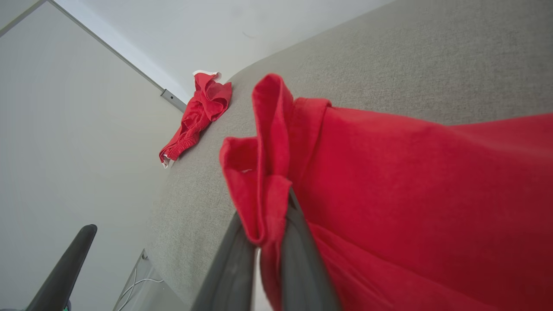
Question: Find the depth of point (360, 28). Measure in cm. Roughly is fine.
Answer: 30

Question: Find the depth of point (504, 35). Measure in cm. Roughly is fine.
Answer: 16

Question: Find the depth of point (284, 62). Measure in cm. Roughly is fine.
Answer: 39

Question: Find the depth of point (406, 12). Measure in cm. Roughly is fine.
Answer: 26

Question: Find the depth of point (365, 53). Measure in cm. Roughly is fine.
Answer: 25

